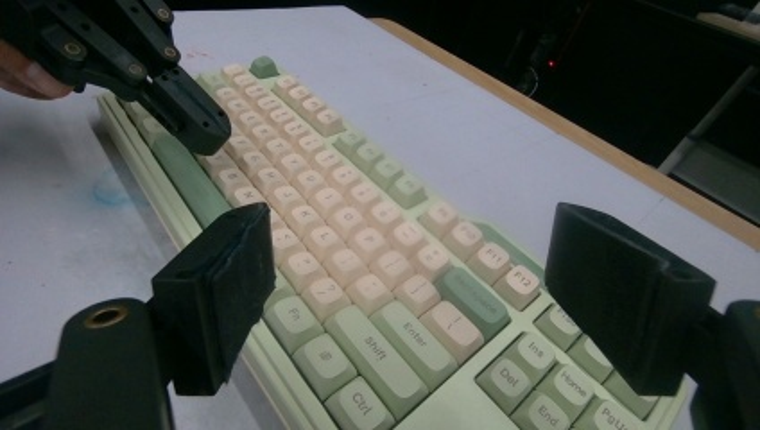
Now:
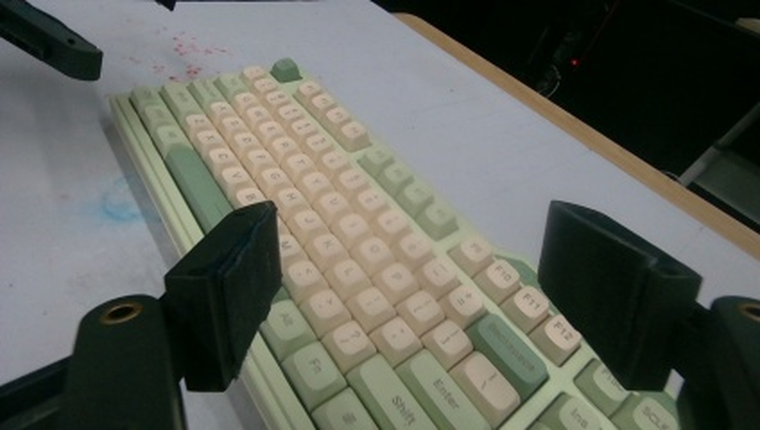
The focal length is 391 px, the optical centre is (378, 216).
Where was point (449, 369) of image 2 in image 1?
[419, 316]
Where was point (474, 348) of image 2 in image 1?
[441, 297]
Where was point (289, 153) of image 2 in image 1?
[268, 138]
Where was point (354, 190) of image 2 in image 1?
[328, 168]
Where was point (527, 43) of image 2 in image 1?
[505, 46]
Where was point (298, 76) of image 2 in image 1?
[276, 72]
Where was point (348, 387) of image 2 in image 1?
[325, 333]
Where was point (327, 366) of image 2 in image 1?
[305, 314]
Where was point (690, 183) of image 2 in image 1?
[670, 172]
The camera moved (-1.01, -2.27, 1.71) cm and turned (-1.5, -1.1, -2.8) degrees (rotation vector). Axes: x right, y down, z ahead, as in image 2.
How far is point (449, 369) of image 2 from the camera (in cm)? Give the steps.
Same point in image 1: (419, 316)
Lens distortion: small
Corrected for the turn = (419, 316) rotated by (1.5, 1.1, 2.8) degrees = (422, 307)
Parallax in y = 307 − 369 = -62 px
Pixels from centre = 307 − 216 = 91 px
Depth = (focal length × move down − pixels from centre × move ahead) / parallax = (391 × (-2.27) − 91 × 1.71) / (-62) = (-887.57 − 155.61) / (-62) = -1043.18 / (-62) = 16.8 cm
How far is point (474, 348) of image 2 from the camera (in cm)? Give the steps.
Same point in image 1: (441, 297)
Lens distortion: small
Corrected for the turn = (441, 297) rotated by (1.5, 1.1, 2.8) degrees = (445, 290)
Parallax in y = 290 − 348 = -58 px
Pixels from centre = 290 − 216 = 74 px
Depth = (focal length × move down − pixels from centre × move ahead) / parallax = (391 × (-2.27) − 74 × 1.71) / (-58) = (-887.57 − 126.54) / (-58) = -1014.11 / (-58) = 17.5 cm
